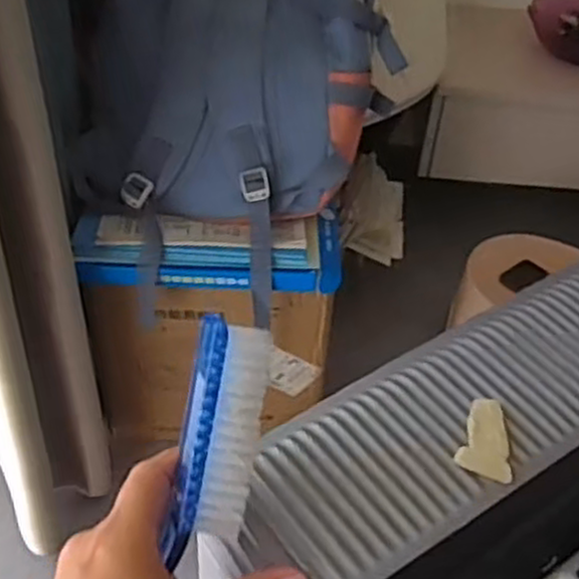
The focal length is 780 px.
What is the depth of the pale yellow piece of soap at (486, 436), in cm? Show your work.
Opposite edges: (487, 398), (487, 480)
Real size ≈ 4.2 cm
Apparent size = 480 − 398 = 82 px
Distance = focal length × real size ÷ apparent size = 780 × 4.2 ÷ 82 = 40.0 cm
